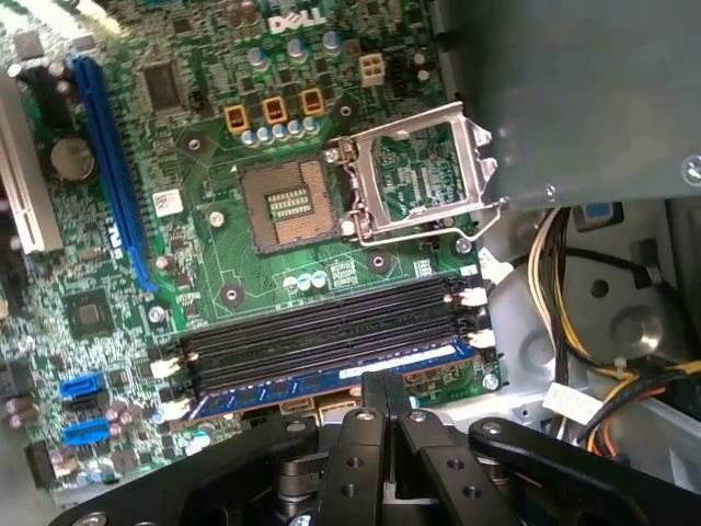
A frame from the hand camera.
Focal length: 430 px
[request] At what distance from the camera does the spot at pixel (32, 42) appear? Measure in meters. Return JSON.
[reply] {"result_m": 0.201}
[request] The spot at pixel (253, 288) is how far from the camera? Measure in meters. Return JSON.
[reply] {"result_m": 0.216}
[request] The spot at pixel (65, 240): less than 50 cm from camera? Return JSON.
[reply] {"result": true}
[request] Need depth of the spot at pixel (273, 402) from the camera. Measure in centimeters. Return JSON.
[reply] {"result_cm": 19.1}
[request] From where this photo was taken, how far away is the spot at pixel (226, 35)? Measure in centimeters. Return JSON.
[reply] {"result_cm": 20.5}
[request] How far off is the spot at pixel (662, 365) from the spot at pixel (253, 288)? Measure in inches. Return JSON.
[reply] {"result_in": 7.8}
